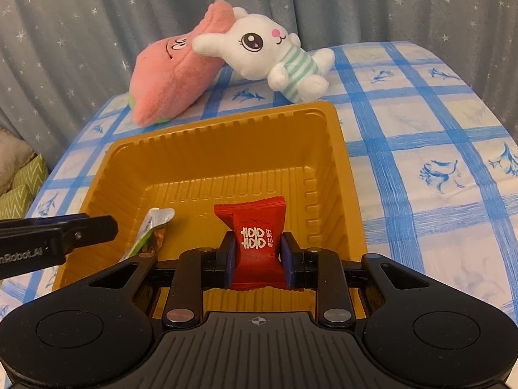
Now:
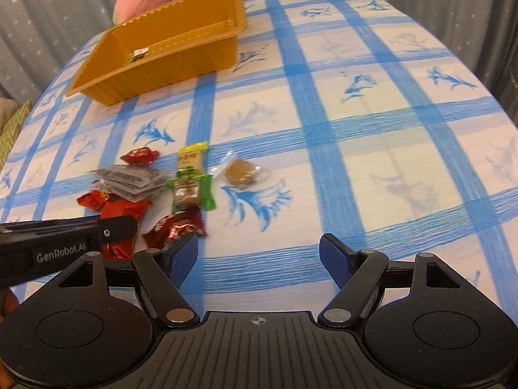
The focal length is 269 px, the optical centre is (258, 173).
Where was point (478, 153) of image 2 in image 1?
out of view
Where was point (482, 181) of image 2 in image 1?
out of view
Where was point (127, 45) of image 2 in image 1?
[143, 173]
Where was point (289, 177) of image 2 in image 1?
out of view
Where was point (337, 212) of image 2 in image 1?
out of view
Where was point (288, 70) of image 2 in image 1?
hidden
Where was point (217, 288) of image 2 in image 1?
out of view
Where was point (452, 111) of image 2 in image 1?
out of view
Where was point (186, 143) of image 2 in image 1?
out of view
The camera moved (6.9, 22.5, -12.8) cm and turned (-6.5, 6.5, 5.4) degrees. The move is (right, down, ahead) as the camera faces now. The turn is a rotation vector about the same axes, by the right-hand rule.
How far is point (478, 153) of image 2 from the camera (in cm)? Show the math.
In image 1: out of view, so can't triangulate
Depth by eye ≈ 18.1 cm
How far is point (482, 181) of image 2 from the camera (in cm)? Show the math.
In image 1: out of view, so can't triangulate
Depth by eye ≈ 16.6 cm
